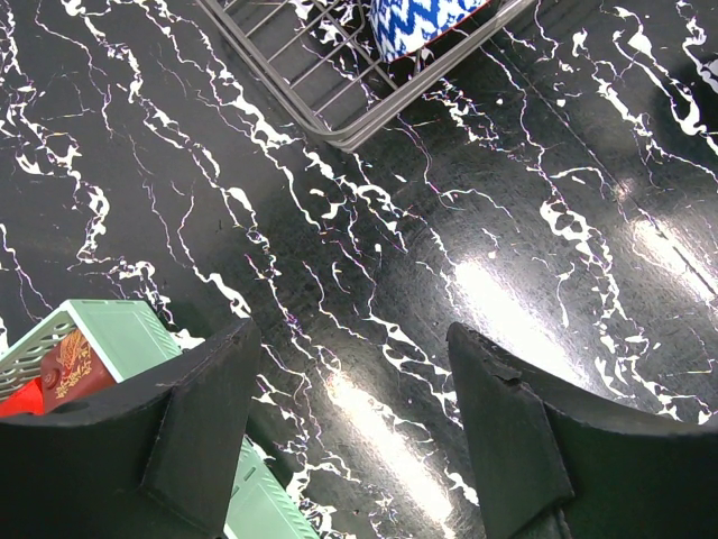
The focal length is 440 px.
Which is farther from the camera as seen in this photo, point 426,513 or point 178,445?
point 426,513

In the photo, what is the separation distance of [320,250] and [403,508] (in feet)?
0.693

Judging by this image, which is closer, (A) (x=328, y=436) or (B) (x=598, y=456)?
(B) (x=598, y=456)

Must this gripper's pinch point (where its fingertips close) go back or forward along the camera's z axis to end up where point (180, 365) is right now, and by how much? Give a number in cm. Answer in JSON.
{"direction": "back", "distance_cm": 5.1}

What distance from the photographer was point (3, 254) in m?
0.377

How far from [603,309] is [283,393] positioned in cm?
25.9

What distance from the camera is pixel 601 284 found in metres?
0.338

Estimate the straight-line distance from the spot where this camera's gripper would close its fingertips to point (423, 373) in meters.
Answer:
0.209

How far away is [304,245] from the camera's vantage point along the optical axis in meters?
0.358

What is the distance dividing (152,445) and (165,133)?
0.365 metres

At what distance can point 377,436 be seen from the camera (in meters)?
0.342

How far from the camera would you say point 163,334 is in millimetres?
352

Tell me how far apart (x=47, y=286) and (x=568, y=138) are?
452mm

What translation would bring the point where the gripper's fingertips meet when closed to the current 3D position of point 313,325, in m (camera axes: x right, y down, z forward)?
(-0.036, 0.022, 0.203)

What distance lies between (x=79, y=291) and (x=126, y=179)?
0.340 ft

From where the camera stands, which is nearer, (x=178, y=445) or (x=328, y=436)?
(x=178, y=445)

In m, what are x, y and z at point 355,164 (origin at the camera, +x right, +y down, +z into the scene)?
(-0.005, -0.090, 0.360)

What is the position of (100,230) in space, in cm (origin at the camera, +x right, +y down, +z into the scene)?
(-22.3, -3.7, 37.2)

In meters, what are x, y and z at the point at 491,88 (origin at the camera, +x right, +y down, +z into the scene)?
(0.108, -0.152, 0.357)

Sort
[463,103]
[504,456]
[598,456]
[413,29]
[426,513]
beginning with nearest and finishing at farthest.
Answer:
1. [598,456]
2. [504,456]
3. [413,29]
4. [426,513]
5. [463,103]

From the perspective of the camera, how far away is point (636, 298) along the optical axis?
13.21 inches

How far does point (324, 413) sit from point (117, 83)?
33.7 cm

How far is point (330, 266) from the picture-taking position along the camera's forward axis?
35.5cm

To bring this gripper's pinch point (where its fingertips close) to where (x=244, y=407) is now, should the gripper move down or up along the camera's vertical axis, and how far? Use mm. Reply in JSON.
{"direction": "down", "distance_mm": 20}

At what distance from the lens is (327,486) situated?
0.342m

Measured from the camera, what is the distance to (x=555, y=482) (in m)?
0.073

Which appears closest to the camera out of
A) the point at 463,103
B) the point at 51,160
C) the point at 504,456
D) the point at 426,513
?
the point at 504,456
